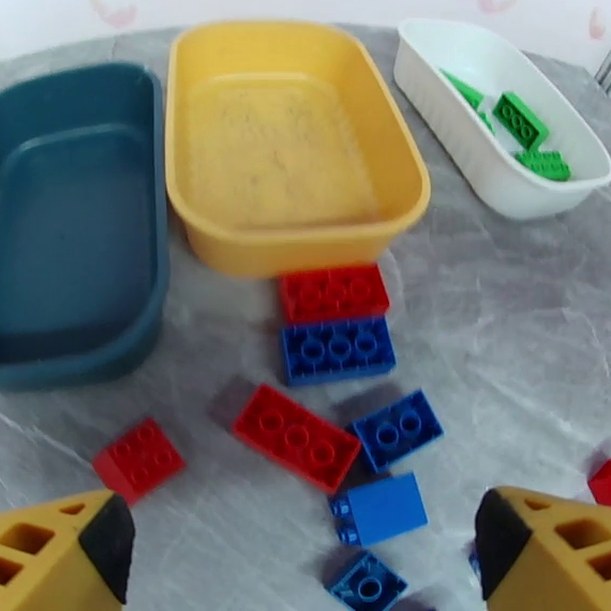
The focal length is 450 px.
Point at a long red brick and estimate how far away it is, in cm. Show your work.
Location: (296, 436)
Edges: (244, 407), (349, 470)
Span in pixels = sqrt((349 - 244)^2 + (470 - 407)^2) = 122 px
Actual span: about 6.5 cm
Depth = focal length * actual span / span in pixels = 450 * 6.5 / 122 = 24.0 cm
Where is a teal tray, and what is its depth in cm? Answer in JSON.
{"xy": [51, 364], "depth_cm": 18.2}
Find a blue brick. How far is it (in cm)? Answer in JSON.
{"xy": [338, 349], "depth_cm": 26.6}
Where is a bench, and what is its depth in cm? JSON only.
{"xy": [554, 312], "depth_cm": 32.5}
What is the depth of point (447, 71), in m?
0.454
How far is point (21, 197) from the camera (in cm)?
29.2
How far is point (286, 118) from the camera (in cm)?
36.9
